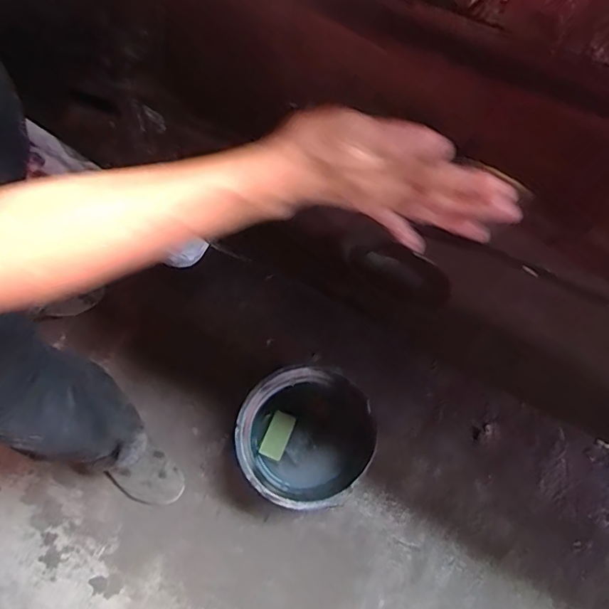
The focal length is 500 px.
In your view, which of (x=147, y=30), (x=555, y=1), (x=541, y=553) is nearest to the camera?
(x=555, y=1)

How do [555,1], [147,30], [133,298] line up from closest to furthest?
[555,1]
[147,30]
[133,298]

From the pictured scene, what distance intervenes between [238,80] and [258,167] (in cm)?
15.1

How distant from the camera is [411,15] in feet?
1.165

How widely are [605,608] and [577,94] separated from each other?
3.428 ft

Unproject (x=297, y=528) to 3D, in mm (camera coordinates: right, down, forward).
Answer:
(-14, 469, 1055)

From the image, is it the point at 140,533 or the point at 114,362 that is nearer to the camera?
the point at 140,533

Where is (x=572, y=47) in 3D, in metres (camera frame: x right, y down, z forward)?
(0.170, -0.163, 0.320)

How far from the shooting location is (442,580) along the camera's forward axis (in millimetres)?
1007

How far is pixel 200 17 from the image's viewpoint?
0.456 m

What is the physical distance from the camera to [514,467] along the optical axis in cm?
110.2

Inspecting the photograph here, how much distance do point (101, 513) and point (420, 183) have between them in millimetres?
969

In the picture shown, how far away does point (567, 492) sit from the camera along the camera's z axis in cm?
108.8

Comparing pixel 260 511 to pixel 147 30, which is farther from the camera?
pixel 260 511

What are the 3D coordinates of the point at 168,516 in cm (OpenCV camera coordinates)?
(-28.2, 44.1, 104.9)

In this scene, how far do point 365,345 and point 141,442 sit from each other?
55.3 centimetres

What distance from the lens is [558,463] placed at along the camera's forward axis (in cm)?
111.0

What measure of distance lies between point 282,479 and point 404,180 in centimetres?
77.1

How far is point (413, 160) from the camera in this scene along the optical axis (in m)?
0.394

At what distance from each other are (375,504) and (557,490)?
397mm

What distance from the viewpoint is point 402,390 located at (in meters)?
1.186

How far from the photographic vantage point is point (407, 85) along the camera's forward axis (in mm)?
396
